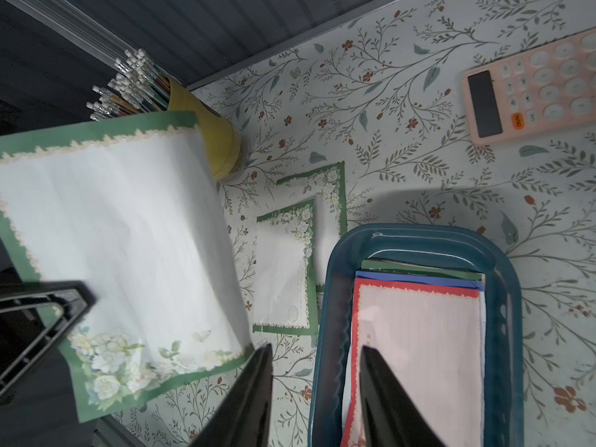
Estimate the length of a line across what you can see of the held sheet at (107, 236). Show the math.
True size ~ 15.8 cm
Edges: (76, 124), (152, 399)
Size in the image = sqrt((152 - 76)**2 + (399 - 124)**2) = 285 px
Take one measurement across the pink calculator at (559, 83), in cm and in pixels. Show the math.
True size ~ 8.7 cm
Edges: (548, 43), (571, 126)
Size in the image = sqrt((571 - 548)**2 + (126 - 43)**2) = 86 px
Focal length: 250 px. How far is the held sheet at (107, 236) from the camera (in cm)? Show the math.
Distance = focal length * true size / size in the image = 250 * 15.8 / 285 = 13.9 cm
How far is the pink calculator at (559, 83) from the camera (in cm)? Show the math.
Distance = focal length * true size / size in the image = 250 * 8.7 / 86 = 25.3 cm
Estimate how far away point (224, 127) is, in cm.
39.9
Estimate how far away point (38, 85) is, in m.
0.474
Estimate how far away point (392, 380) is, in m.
0.076
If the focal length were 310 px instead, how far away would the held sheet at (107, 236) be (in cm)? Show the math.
Distance = focal length * true size / size in the image = 310 * 15.8 / 285 = 17.2 cm
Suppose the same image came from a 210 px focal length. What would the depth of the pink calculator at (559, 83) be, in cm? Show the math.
Distance = focal length * true size / size in the image = 210 * 8.7 / 86 = 21.2 cm
